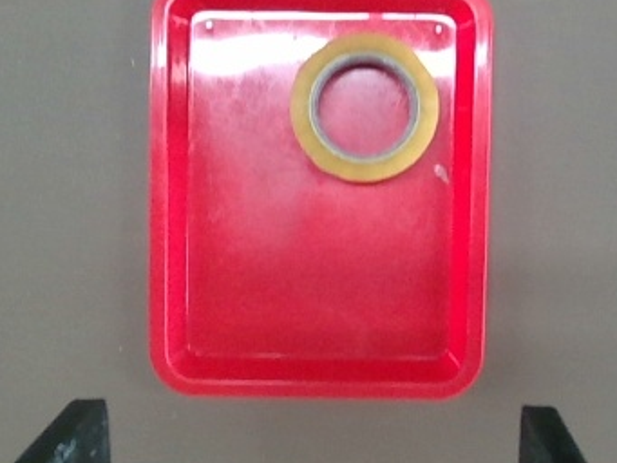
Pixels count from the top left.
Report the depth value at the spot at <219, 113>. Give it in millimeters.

576 millimeters

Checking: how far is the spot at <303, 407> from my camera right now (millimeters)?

606 millimeters

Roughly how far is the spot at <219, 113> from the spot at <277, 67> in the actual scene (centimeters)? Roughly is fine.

6 centimeters

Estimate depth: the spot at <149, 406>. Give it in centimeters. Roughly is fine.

62 centimeters

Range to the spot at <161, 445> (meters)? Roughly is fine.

0.62 meters

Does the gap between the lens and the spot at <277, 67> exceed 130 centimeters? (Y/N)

N

